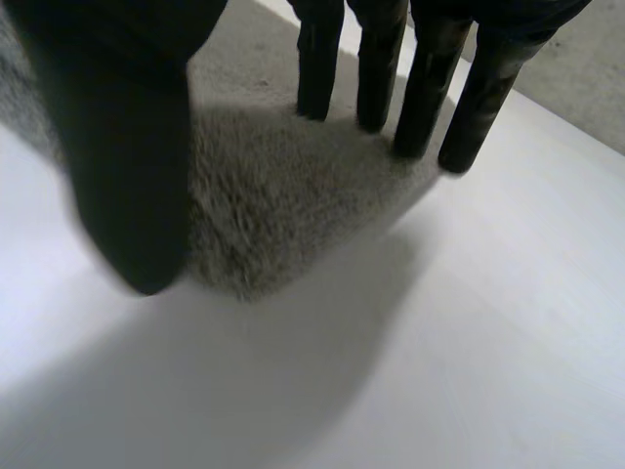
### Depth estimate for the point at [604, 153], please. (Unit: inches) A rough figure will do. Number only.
20

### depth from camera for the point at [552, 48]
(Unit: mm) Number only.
557

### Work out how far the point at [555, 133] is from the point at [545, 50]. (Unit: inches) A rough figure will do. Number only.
6

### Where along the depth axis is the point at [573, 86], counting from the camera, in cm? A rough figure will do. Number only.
56

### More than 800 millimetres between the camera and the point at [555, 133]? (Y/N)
N

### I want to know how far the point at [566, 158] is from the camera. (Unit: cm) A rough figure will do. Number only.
46

